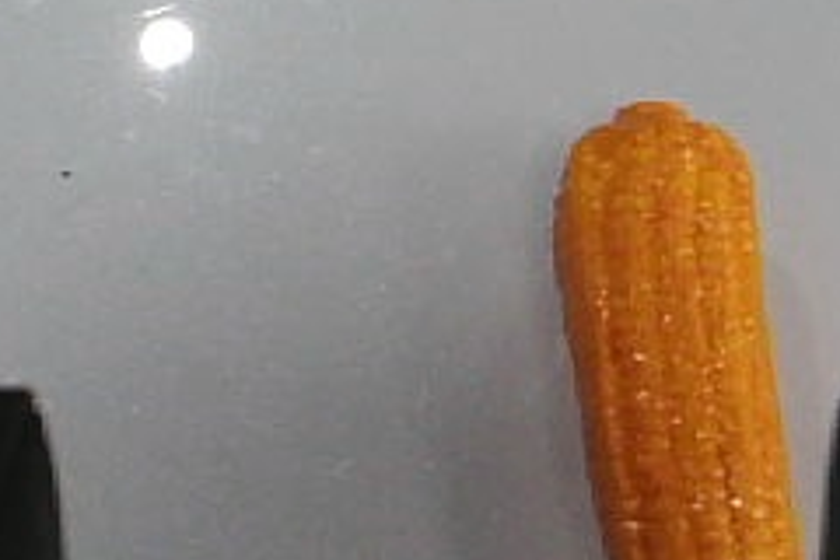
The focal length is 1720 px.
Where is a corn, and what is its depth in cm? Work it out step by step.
Pixel: (659, 246)
Opposite edges: (585, 446), (782, 420)
Size in pixels = sqrt((782 - 585)**2 + (446 - 420)**2) = 199 px
Physical size ~ 4.2 cm
Distance = focal length * physical size / size in pixels = 1720 * 4.2 / 199 = 36.3 cm
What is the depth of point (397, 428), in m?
0.405
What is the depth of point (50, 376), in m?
0.421
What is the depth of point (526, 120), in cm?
43.9
